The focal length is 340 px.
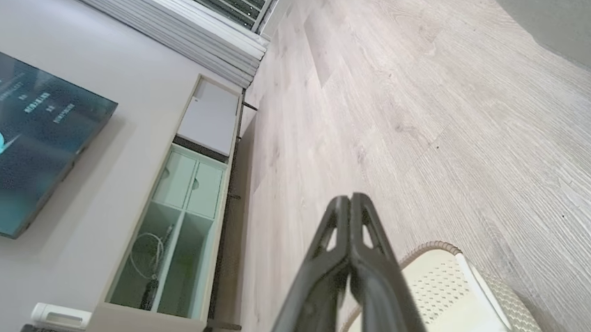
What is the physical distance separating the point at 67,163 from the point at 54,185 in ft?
0.537

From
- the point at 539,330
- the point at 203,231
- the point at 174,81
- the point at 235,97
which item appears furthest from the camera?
the point at 174,81

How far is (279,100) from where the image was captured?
246.9 cm

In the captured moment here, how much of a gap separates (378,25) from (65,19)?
3102mm

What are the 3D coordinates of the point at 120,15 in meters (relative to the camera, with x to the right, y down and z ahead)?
(-1.787, -1.557, 3.789)

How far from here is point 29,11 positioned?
10.102ft

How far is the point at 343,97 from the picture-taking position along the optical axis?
4.635 feet

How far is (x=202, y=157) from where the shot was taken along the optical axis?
6.955 feet

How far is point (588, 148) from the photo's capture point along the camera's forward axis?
0.457 m

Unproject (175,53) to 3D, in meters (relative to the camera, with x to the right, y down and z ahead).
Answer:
(-1.289, -1.226, 3.949)

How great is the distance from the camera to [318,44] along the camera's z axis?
83.08 inches

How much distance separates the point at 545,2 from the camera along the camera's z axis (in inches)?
10.56

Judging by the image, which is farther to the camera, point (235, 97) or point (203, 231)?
point (235, 97)

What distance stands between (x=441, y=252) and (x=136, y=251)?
153.9 cm

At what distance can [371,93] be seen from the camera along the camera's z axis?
1.201 meters

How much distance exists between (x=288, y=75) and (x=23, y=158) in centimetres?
153.8

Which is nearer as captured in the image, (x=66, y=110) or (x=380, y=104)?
(x=380, y=104)

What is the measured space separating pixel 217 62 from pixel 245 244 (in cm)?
275.4

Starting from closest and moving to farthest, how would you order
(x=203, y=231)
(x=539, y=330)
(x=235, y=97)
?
(x=539, y=330) < (x=203, y=231) < (x=235, y=97)

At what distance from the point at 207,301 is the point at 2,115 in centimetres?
151.4

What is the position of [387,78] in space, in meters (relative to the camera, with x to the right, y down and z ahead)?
(0.307, -0.291, 1.122)

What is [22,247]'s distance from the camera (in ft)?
5.324

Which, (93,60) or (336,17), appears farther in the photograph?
(93,60)
